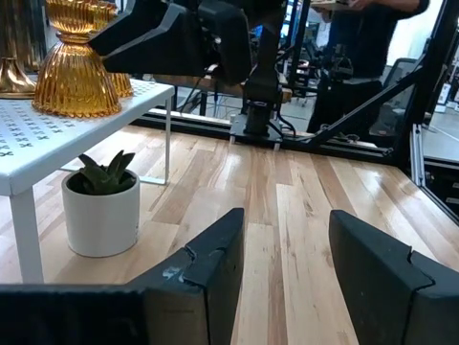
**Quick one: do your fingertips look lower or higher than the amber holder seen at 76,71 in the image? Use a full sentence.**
In the image, the fingertips appear lower than the amber holder seen at 76,71.

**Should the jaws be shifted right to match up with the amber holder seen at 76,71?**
no

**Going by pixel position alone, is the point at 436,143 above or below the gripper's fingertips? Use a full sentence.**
In the frame, the point at 436,143 is above the gripper's fingertips.

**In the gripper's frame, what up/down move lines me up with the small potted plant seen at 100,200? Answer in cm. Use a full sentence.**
The up/down offset of the small potted plant seen at 100,200 from the tool axis, in the gripper's own frame, is 7.4 centimetres down.

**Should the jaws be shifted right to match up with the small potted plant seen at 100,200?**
no

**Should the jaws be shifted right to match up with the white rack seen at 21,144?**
no

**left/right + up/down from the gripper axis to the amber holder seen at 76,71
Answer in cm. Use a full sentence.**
The in-plane displacement from the gripper axis to the amber holder seen at 76,71 amounts to 16.8 centimetres left and 5.0 centimetres up.

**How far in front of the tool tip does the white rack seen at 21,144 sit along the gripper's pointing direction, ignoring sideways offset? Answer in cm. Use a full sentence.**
The fingertips would draw even with the white rack seen at 21,144 after a forward move of 10.0 centimetres.

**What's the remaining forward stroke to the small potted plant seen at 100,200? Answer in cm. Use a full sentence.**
To be level with the small potted plant seen at 100,200, the gripper must still advance 18.5 centimetres.

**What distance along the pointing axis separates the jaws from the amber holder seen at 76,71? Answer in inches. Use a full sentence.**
The amber holder seen at 76,71 lies ahead of the gripper tips, along the gripper axis, by 7.0 inches.

